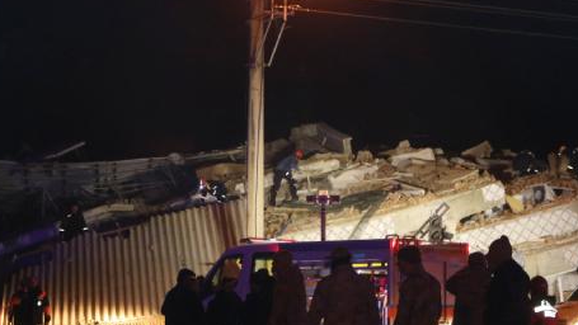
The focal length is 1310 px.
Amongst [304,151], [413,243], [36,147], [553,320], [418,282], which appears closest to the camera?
[418,282]

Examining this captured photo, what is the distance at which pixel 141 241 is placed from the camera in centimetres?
3165

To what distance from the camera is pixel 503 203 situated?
34002 mm

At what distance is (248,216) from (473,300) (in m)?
13.7

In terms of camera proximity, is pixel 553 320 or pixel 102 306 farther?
pixel 102 306

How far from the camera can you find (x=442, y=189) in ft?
110

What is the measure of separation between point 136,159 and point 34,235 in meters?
5.63

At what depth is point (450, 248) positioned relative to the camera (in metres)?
23.2

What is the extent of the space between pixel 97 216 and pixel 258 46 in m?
8.56

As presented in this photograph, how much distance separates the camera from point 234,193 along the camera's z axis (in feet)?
112

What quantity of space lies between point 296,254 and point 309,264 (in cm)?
28

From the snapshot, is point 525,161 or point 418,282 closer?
point 418,282

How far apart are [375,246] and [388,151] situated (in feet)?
49.4

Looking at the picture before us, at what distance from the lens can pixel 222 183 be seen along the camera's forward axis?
3443cm

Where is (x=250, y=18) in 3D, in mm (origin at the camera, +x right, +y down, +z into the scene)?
(-799, -3022, 27504)

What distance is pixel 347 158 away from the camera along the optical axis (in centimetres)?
3610

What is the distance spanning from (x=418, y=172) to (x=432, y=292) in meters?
22.9

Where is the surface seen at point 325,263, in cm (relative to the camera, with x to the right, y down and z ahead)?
(63, 173, 2247)

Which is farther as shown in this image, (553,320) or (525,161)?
(525,161)

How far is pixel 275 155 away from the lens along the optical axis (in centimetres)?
3663

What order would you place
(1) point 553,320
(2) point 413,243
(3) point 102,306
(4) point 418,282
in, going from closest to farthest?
(4) point 418,282 < (1) point 553,320 < (2) point 413,243 < (3) point 102,306

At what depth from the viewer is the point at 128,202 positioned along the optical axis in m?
34.6

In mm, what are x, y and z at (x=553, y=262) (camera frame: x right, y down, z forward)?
(6624, 2500, 32868)
